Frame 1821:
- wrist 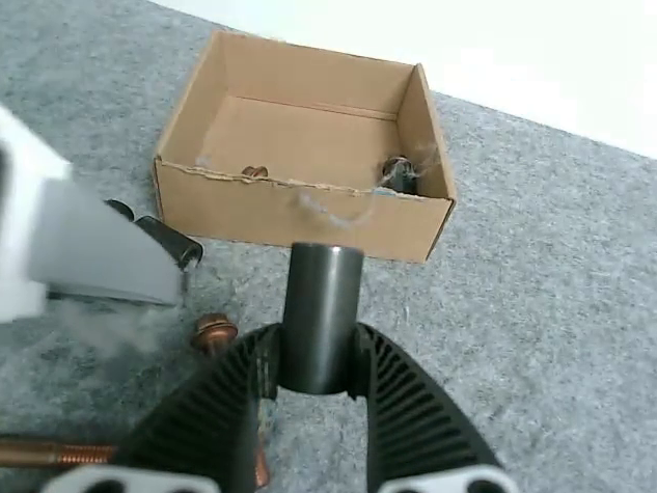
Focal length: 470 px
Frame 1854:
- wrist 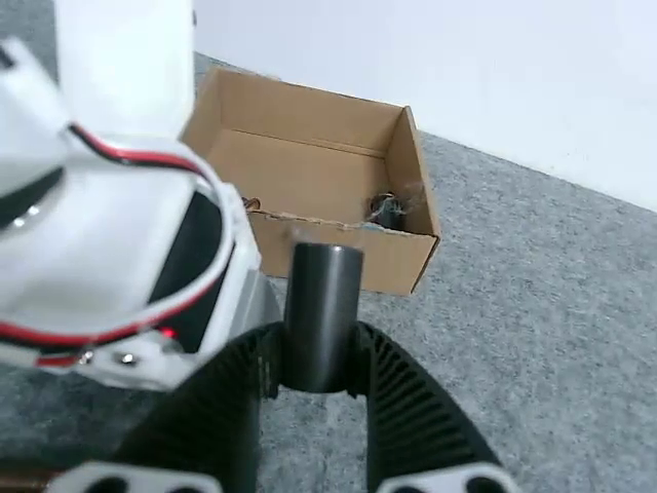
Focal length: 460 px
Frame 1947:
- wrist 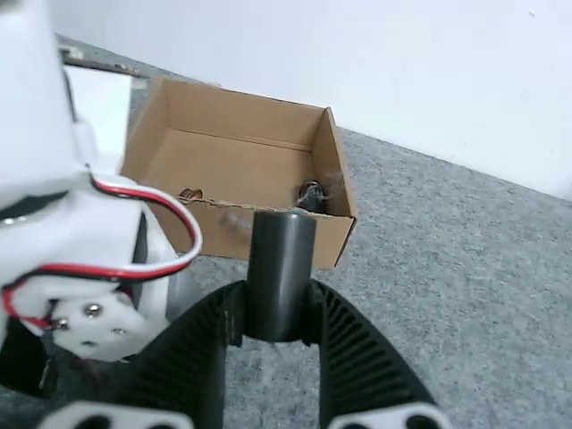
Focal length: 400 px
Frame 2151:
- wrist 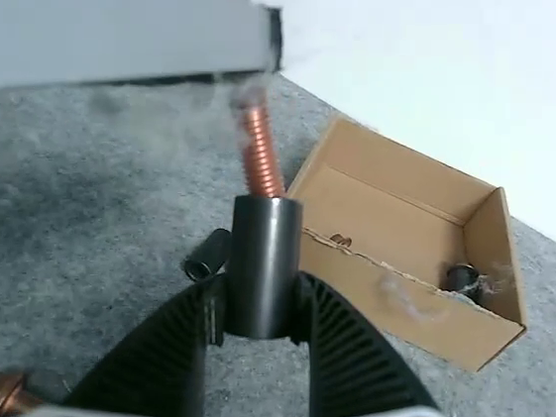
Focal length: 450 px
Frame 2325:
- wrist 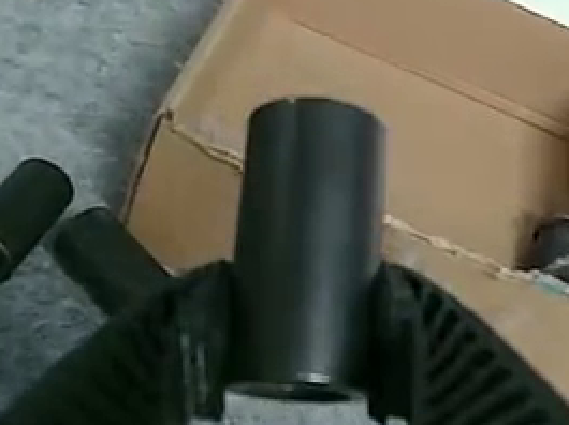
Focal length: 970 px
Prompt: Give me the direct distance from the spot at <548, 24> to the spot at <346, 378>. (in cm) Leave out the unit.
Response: 27.9

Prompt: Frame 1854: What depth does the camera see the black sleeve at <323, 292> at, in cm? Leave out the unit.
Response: 11.7

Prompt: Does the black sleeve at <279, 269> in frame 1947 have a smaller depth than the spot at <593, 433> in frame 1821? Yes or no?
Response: yes

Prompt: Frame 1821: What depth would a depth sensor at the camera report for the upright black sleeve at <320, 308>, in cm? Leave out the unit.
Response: 11.8

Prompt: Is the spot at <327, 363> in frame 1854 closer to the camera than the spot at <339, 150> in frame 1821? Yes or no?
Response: yes

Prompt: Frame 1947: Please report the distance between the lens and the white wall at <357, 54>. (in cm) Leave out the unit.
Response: 41.3

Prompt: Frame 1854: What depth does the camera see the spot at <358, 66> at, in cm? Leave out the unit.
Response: 43.4

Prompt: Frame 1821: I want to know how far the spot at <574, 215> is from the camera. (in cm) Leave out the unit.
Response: 33.2

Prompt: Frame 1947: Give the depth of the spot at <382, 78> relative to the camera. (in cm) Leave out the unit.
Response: 42.1

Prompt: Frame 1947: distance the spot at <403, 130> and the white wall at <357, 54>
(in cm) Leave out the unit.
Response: 9.7

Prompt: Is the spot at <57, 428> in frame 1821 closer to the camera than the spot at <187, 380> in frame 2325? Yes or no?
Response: no

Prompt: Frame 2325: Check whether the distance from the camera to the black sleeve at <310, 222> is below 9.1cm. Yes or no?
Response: no

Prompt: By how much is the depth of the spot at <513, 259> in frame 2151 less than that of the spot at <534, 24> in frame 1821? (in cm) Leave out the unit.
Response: 8.7

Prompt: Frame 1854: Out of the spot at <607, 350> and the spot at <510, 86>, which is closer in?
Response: spot at <607, 350>

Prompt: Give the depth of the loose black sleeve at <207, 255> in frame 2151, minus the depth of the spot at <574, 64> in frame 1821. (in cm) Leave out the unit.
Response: -12.5

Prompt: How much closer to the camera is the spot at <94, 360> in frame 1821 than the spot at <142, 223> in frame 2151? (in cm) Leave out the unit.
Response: 7.8

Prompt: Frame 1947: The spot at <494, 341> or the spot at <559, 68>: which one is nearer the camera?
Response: spot at <494, 341>

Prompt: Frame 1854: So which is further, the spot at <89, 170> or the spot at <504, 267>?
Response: spot at <504, 267>

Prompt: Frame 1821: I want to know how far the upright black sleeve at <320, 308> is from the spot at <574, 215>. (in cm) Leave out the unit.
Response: 28.1

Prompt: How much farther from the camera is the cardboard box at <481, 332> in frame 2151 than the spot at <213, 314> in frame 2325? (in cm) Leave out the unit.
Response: 12.9

